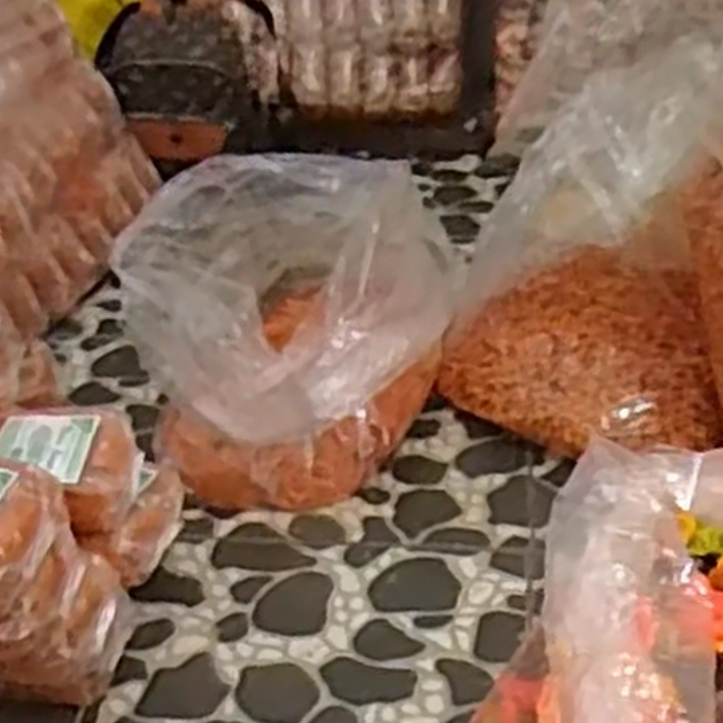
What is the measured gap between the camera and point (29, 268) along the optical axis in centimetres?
136.5

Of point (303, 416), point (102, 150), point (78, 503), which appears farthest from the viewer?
point (102, 150)

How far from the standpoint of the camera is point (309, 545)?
111.7cm

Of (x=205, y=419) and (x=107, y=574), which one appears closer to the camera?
(x=107, y=574)

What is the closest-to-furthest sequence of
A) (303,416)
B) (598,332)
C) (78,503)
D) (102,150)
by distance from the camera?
(78,503) → (303,416) → (598,332) → (102,150)

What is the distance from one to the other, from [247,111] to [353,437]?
2.380 feet

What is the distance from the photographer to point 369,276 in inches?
41.85

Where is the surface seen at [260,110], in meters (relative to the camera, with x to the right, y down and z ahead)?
(-0.151, -0.367, 1.732)

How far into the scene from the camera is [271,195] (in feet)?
4.126

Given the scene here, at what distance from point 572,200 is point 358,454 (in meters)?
0.338

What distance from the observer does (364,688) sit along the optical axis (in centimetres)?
96.3

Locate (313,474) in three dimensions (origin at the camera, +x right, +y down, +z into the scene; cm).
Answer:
(-5.0, 11.7, 114.9)

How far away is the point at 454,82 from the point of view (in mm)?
1764

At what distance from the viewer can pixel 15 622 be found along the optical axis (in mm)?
851

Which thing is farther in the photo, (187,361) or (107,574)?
(187,361)

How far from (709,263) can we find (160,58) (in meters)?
0.837

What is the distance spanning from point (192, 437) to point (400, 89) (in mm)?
798

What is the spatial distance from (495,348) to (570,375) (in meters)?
0.105

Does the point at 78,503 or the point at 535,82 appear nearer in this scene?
the point at 78,503

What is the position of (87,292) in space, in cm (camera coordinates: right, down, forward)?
(-35.9, -8.8, 149.4)

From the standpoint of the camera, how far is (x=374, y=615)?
1.038 metres

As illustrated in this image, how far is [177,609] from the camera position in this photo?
104.5 centimetres

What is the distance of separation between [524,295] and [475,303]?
5.3 cm
